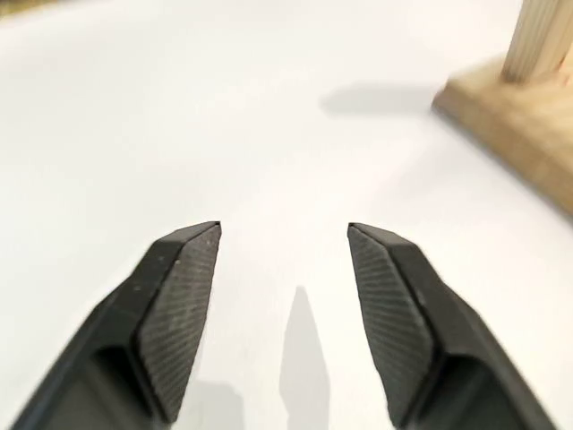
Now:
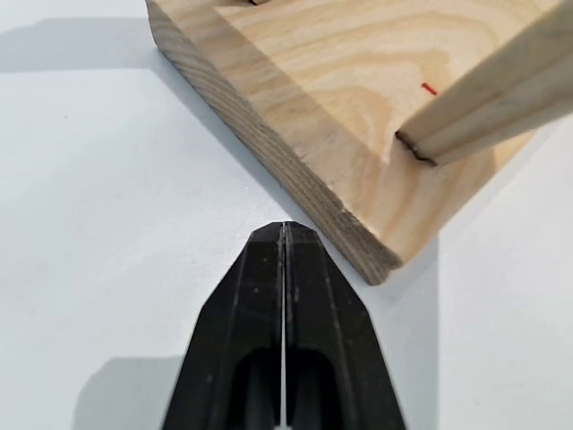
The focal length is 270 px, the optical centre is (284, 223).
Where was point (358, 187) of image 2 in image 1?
out of view
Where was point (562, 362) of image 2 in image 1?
out of view
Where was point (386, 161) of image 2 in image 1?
out of view
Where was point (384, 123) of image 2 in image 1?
out of view
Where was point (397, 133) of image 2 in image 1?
out of view
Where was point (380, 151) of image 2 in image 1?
out of view
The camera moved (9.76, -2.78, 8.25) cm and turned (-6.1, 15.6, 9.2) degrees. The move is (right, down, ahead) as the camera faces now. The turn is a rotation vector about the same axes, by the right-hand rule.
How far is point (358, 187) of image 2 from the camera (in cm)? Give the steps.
Same point in image 1: out of view, so can't triangulate
Depth by eye ≈ 9.0 cm
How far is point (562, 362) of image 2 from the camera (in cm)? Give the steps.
Same point in image 1: out of view, so can't triangulate
Depth by eye ≈ 9.8 cm
